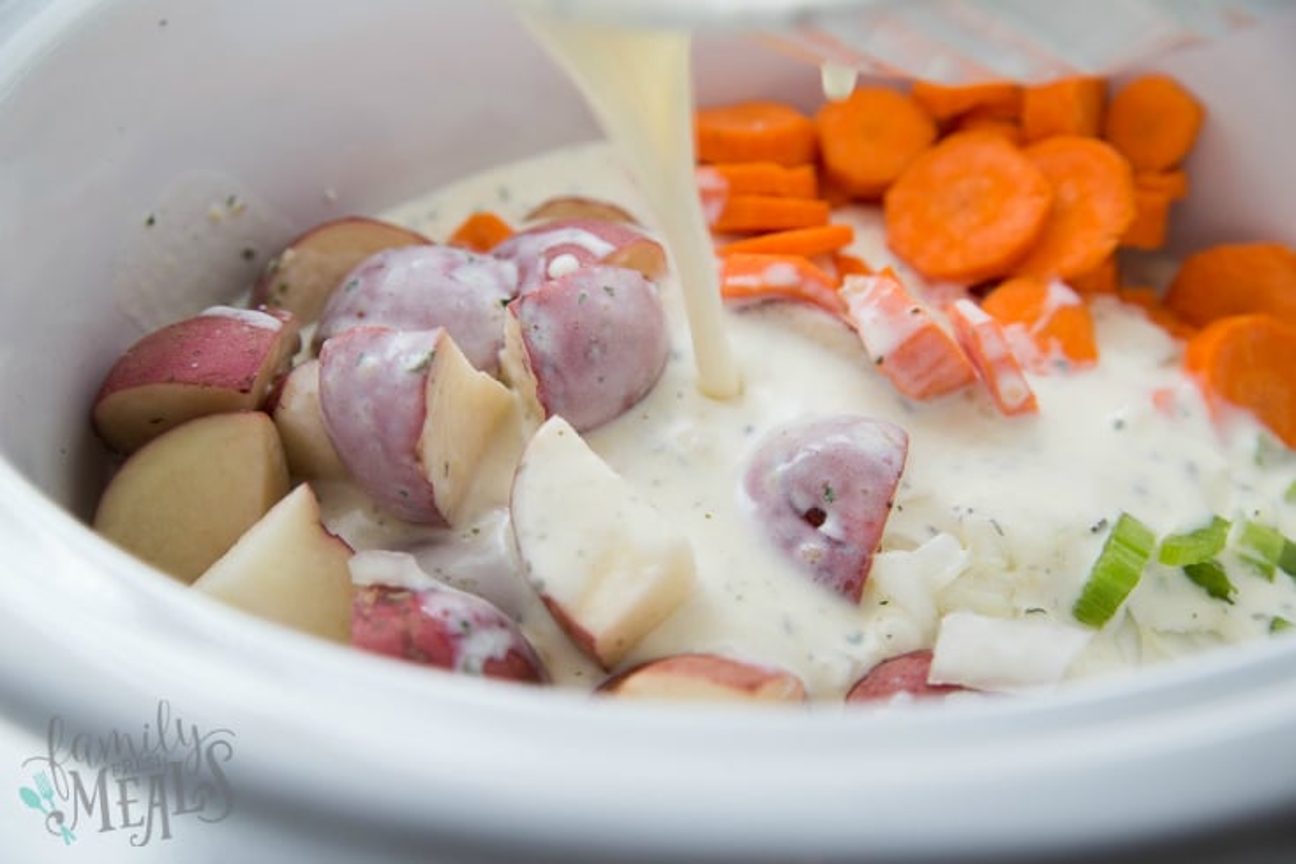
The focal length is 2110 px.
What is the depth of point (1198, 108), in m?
0.444
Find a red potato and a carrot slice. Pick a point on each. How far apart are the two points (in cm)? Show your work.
Red potato: pixel (595, 545), depth ≈ 33.3 cm
Carrot slice: pixel (967, 208), depth ≈ 43.2 cm
Offset in the image plane ≈ 9.7 cm
Depth offset = 43.2 - 33.3 = 9.9 cm
Distance = √(offset in the image plane² + depth offset²) = √(9.7² + 9.9²) = 13.9 cm
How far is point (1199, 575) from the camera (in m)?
0.362
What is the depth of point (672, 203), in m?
0.355
